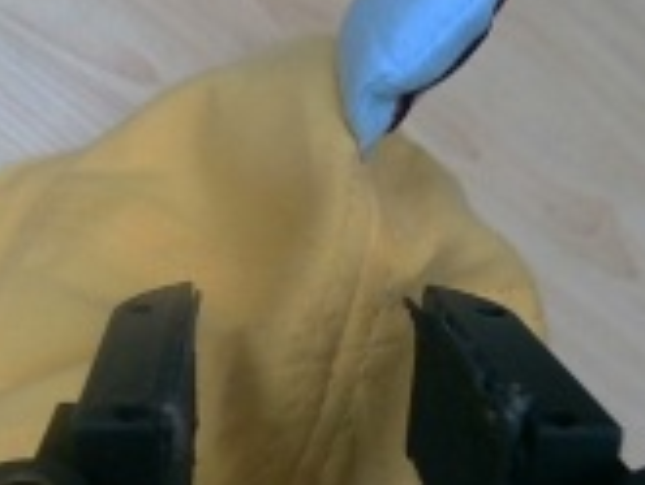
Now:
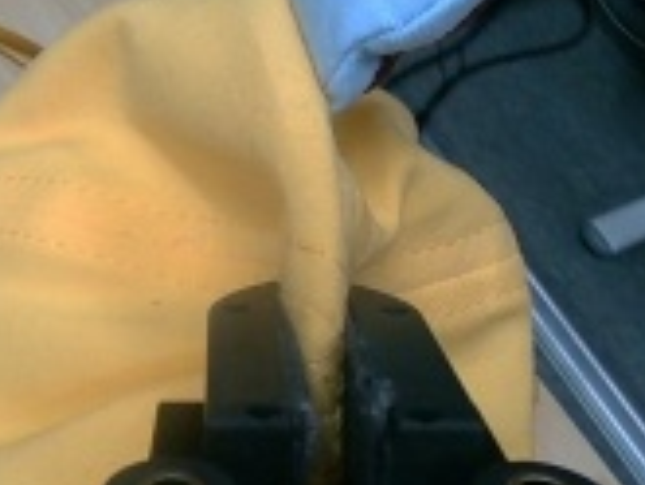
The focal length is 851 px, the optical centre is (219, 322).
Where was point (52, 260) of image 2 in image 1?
moved
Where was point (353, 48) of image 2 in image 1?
moved
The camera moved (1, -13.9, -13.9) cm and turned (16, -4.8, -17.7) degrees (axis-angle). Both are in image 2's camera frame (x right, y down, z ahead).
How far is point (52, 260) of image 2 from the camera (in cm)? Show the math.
Match in image 1: it moved, so can't triangulate
Depth by eye ≈ 15.0 cm
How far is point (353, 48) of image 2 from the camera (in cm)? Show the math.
Match in image 1: it moved, so can't triangulate
Depth by eye ≈ 12.2 cm
